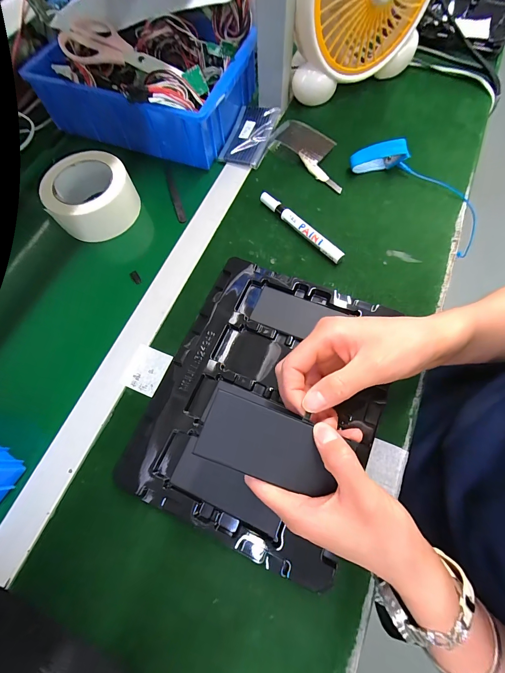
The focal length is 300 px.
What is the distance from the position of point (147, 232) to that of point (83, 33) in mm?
269

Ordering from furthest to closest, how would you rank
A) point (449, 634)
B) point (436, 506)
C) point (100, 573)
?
point (436, 506) > point (100, 573) > point (449, 634)

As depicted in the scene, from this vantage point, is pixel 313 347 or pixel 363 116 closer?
pixel 313 347

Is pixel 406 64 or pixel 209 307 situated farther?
pixel 406 64

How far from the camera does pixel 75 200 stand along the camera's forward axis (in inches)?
15.56

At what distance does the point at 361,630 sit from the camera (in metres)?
0.255

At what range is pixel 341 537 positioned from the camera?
7.69 inches

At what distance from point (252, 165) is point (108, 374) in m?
0.350

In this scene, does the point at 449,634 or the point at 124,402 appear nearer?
the point at 449,634

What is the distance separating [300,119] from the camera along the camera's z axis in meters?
0.465

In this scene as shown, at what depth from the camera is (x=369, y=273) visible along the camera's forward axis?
1.240 ft

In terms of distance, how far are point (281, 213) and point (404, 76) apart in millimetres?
364

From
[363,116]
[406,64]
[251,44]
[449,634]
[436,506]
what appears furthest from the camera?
[406,64]

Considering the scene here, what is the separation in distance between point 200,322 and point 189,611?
0.269 metres

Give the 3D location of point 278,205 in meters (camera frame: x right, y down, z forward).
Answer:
(0.035, -0.175, 0.407)

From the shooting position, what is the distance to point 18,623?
249 millimetres

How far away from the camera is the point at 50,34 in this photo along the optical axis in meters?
0.458

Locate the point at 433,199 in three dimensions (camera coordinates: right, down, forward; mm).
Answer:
(247, -188, 417)

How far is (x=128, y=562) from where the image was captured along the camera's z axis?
0.278 m

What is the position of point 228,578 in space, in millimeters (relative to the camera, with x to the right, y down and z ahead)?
(-22, 217, 273)

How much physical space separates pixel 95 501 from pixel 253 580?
0.545 ft

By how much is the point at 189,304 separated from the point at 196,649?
0.323 metres

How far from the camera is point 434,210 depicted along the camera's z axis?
0.409 meters
